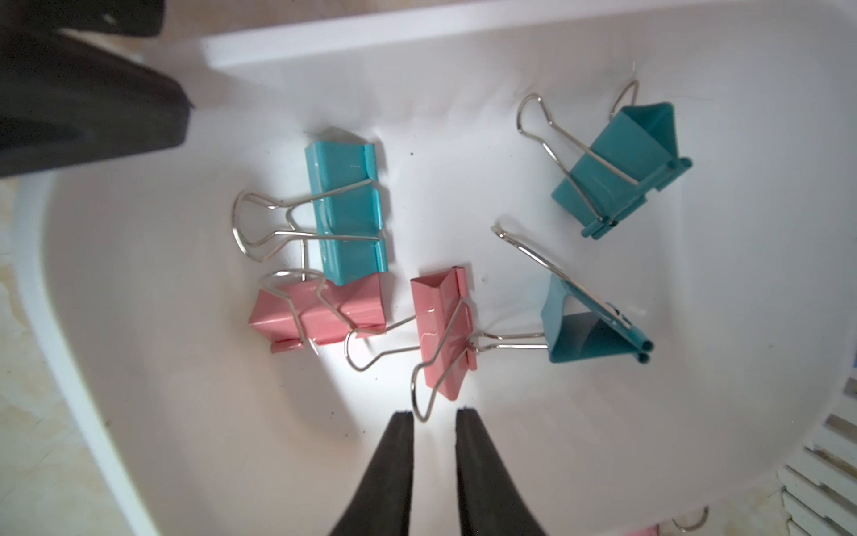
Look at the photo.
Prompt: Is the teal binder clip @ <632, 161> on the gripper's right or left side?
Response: Right

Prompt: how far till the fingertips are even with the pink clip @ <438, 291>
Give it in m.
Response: Approx. 0.050 metres

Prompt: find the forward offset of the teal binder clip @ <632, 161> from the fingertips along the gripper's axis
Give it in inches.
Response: Approx. 1.9 inches

